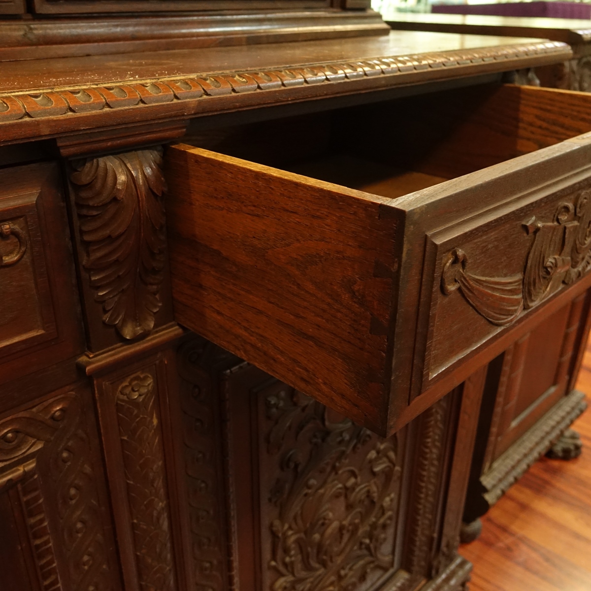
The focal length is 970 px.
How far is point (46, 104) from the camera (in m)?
0.872
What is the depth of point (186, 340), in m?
1.058
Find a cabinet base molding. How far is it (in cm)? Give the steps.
Location: (531, 446)
Edge pixels: (482, 495), (583, 393)
Size in pixels = √((583 − 482)² + (495 − 393)²) = 144 px
Real size ≈ 25.4 cm
Distance = focal length × real size / size in pixels = 970 × 25.4 / 144 = 171.1 cm
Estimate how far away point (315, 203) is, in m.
0.878
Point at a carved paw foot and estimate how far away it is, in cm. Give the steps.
Location: (566, 446)
Edge pixels: (547, 457), (579, 437)
Size in pixels = √((579 − 547)² + (457 − 437)²) = 38 px
Real size ≈ 7.2 cm
Distance = focal length × real size / size in pixels = 970 × 7.2 / 38 = 183.8 cm
